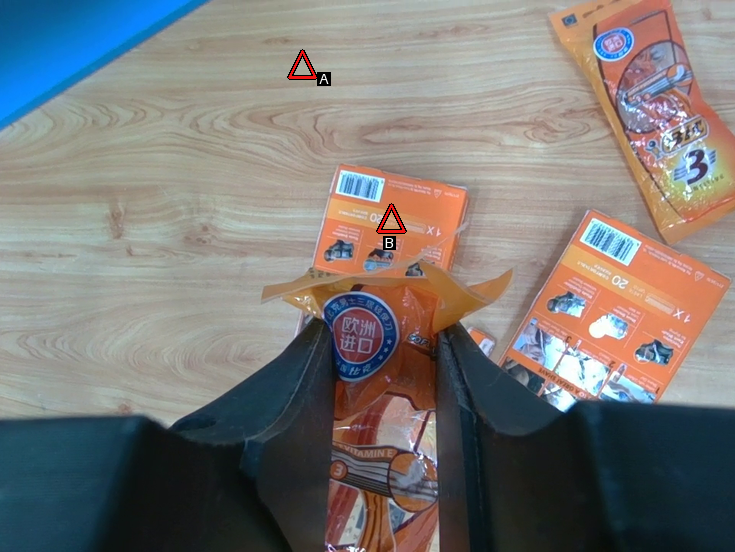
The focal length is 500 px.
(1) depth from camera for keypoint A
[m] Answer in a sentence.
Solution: Keypoint A has a depth from the camera of 0.416 meters.
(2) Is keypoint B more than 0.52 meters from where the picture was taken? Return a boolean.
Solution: False
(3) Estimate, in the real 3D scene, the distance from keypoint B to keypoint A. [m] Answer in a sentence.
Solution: The real-world distance between keypoint B and keypoint A is approximately 0.164 meters.
